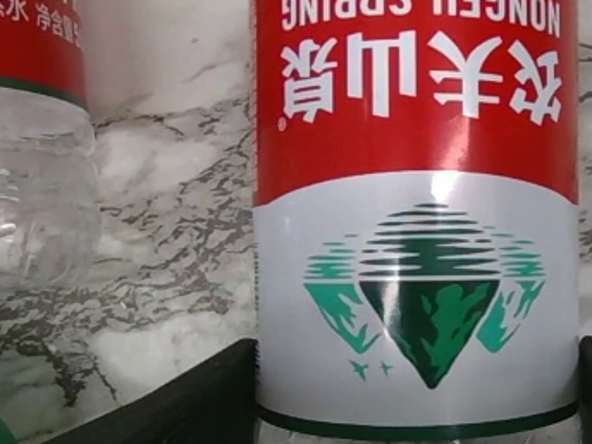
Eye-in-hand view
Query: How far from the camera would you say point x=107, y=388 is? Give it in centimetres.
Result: About 19.0 cm.
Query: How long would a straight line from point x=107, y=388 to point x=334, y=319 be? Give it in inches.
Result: It's about 3.6 in.
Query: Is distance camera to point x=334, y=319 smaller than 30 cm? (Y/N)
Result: Y
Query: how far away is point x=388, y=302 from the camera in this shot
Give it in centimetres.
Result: Roughly 11.3 cm.
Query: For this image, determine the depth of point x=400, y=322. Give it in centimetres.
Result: Somewhere near 11.2 cm.
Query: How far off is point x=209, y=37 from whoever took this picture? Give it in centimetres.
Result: Its depth is about 18.9 cm.
